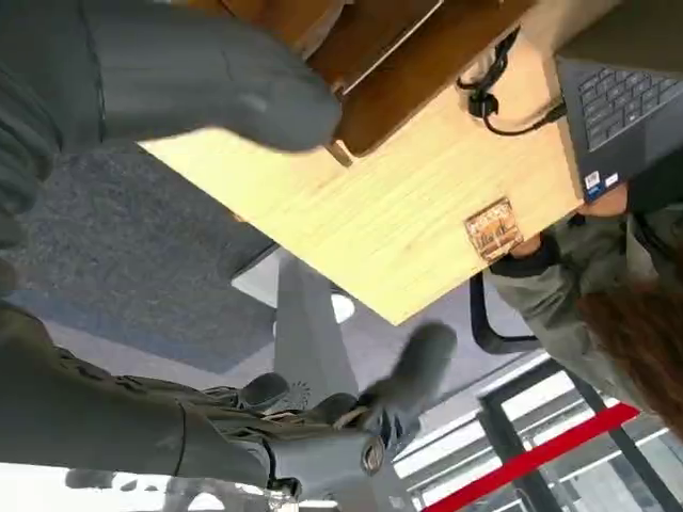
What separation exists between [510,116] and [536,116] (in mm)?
28

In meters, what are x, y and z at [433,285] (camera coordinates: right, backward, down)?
(0.117, -0.592, 0.038)

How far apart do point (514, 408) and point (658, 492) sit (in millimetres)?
769

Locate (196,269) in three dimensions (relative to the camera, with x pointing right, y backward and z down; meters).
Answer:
(-0.470, -1.492, 0.043)

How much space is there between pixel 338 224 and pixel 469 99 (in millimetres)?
164

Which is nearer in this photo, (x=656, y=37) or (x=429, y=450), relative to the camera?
(x=656, y=37)

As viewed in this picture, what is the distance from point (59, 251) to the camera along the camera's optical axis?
1300 mm

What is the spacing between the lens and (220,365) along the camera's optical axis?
6.375ft

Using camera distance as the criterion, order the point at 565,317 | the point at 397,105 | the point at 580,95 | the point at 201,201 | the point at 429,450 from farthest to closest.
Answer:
1. the point at 429,450
2. the point at 201,201
3. the point at 565,317
4. the point at 580,95
5. the point at 397,105

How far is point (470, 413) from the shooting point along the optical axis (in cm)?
264.0

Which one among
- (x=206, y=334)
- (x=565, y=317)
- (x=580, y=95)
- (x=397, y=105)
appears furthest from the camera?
(x=206, y=334)

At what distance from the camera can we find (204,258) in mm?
1462

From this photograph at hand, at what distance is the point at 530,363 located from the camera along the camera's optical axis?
2.616 m

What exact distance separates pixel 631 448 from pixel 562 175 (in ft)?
6.975

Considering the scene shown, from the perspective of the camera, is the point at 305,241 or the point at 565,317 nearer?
the point at 305,241

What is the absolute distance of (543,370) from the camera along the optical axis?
103.32 inches

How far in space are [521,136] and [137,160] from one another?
100.2 centimetres

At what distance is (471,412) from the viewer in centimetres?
263.8

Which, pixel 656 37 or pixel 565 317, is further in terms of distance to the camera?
pixel 565 317

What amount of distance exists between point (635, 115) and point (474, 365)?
2210 millimetres

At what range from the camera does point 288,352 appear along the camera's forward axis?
1302 millimetres

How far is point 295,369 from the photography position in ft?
4.150

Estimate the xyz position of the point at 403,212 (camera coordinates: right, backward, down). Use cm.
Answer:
(6.4, -47.6, -4.4)
